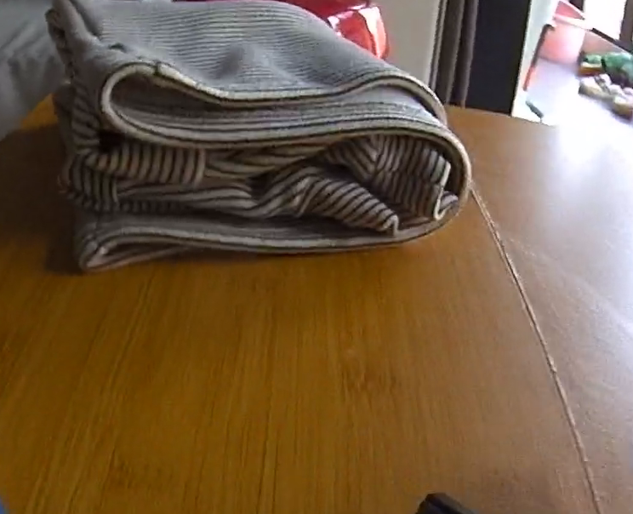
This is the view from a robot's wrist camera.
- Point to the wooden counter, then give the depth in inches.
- <208, 401>, 7 inches
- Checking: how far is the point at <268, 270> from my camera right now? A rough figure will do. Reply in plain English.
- The camera is 10 inches from the point at <268, 270>.
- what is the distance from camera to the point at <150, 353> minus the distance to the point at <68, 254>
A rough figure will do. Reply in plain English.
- Estimated -2 inches.
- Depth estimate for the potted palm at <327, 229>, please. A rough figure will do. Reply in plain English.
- The camera can't see the potted palm from here.
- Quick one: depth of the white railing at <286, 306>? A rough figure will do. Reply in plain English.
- The camera can't see the white railing from here.
